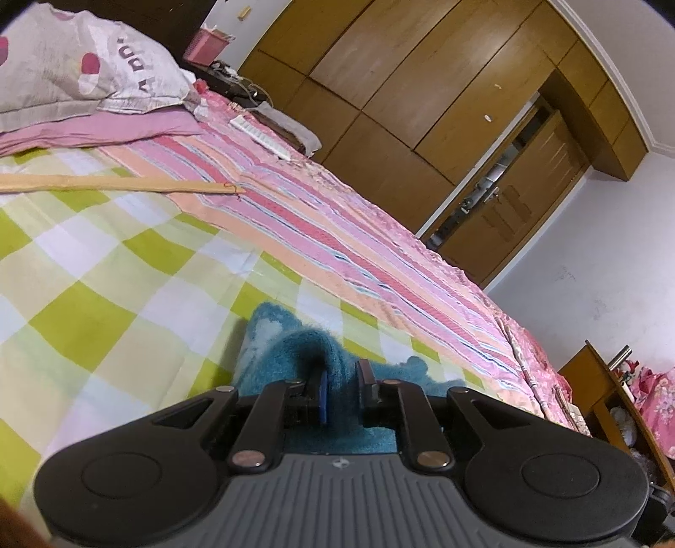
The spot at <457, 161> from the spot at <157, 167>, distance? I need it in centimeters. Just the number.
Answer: 203.7
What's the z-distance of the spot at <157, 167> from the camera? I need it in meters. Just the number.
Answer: 0.363
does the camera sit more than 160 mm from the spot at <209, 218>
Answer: Yes
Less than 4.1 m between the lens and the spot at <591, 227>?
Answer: Yes
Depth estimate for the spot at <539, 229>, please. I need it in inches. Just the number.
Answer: 106.2
